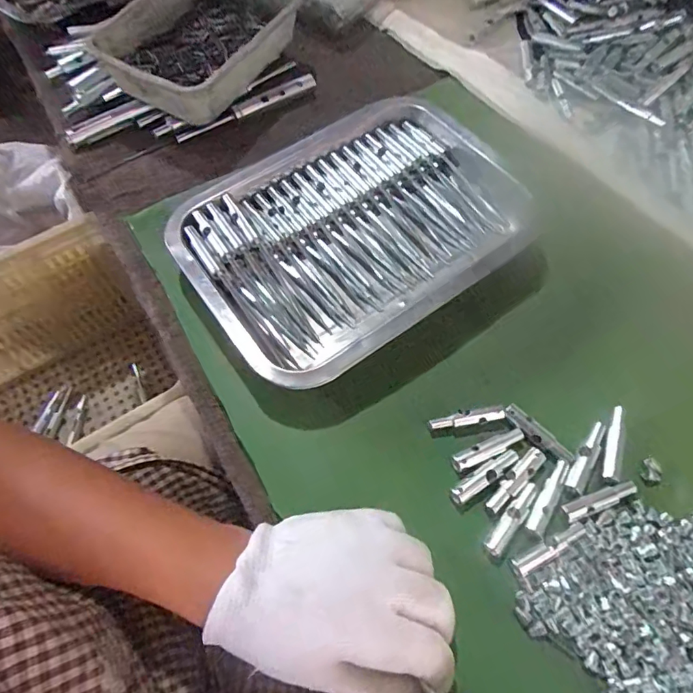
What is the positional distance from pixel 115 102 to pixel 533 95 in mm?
400

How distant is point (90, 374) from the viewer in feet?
3.241

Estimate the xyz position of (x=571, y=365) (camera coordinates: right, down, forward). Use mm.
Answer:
(193, 16, 435)

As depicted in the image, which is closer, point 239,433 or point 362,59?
point 239,433

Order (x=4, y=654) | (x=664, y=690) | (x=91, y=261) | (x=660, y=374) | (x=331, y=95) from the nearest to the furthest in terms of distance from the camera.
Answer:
(x=4, y=654), (x=664, y=690), (x=660, y=374), (x=331, y=95), (x=91, y=261)

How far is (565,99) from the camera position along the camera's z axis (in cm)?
47.7

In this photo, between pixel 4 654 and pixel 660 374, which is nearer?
pixel 4 654

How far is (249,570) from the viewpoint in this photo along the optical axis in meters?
0.262

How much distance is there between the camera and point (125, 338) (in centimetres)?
102.7

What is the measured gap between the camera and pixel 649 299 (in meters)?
0.410

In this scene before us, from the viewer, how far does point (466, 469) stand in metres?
0.323

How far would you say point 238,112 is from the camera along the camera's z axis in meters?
0.456

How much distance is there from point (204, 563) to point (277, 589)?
0.058m

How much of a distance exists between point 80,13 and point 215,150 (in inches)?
9.38

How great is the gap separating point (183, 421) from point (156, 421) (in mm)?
31

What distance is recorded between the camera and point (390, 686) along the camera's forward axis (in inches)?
10.21

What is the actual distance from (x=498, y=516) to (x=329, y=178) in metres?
0.280

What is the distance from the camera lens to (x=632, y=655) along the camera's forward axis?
0.936 ft

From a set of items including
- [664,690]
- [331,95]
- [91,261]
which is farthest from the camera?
[91,261]

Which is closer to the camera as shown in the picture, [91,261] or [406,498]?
[406,498]

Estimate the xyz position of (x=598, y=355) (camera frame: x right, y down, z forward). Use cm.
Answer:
(21.4, 0.8, 43.1)

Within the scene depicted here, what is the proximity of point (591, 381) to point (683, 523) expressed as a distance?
0.474 feet

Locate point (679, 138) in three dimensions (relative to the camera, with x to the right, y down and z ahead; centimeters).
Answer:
(29.7, -18.6, 45.1)
